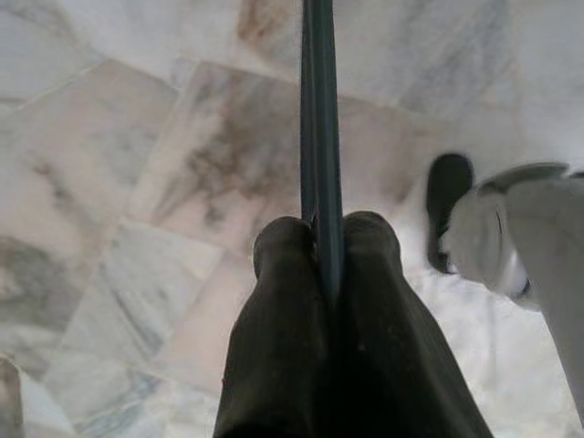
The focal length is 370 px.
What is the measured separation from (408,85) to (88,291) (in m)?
0.71

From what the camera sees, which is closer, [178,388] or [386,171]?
[386,171]

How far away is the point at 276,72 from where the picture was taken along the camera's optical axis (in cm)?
59.8

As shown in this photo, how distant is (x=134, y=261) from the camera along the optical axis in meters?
0.70

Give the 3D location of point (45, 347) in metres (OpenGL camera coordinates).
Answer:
(-0.540, -0.281, -0.784)

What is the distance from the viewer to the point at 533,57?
534 millimetres

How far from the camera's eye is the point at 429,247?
1.971 feet

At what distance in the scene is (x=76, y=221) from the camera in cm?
70.7

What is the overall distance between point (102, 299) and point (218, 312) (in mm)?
246

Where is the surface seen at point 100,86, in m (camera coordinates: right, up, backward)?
(-0.346, 0.238, -0.651)

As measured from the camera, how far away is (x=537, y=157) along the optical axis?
1.819ft

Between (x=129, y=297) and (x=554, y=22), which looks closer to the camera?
(x=554, y=22)

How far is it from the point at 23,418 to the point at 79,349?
26.6 cm

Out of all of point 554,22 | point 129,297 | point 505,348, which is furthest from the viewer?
point 129,297

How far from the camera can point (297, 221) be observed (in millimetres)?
86

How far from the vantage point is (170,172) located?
658 mm

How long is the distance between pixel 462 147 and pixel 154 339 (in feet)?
2.18

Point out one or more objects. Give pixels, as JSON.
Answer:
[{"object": "thin dark hanger bar", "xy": [318, 109]}]
